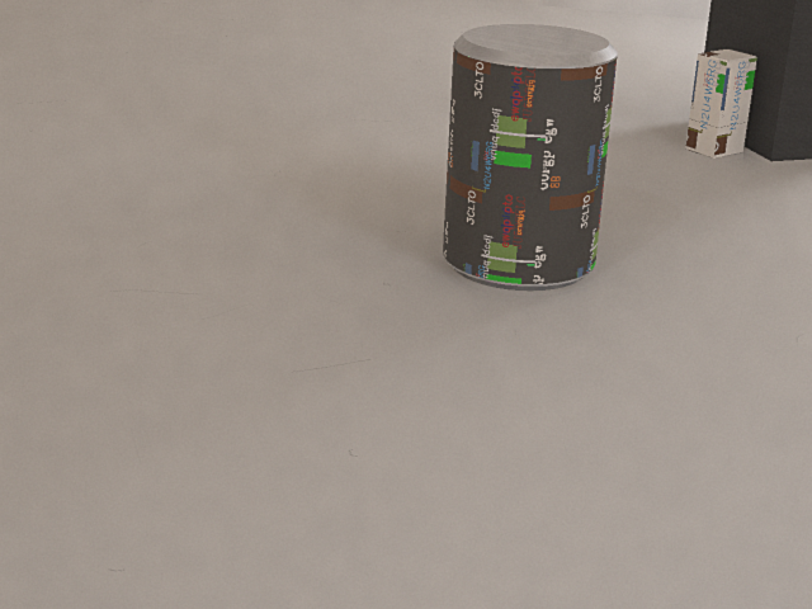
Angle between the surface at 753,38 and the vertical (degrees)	0
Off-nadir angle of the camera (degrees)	66
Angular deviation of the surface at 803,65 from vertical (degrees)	0
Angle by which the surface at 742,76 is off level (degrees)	90
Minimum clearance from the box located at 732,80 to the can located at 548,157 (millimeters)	197
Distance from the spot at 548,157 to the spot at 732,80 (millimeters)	269
